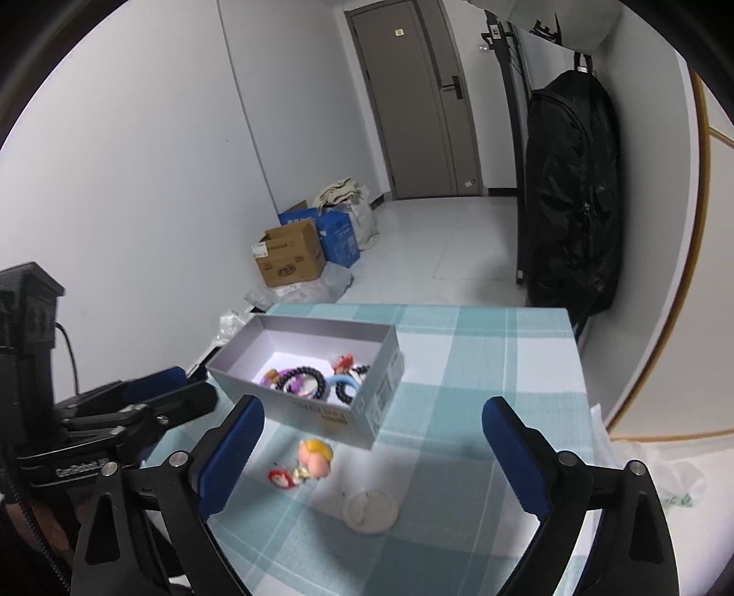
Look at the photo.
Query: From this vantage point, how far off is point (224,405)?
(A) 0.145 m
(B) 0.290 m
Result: (B)
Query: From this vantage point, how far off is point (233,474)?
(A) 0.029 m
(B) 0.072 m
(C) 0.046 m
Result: (B)
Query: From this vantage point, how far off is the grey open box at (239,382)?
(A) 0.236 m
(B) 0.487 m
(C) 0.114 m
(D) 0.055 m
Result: (A)
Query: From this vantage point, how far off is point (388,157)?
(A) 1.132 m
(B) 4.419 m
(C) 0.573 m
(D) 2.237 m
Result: (D)
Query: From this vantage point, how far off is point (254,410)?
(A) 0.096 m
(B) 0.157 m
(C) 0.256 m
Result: (A)
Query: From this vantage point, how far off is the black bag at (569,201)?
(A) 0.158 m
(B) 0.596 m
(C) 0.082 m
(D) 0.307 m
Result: (D)
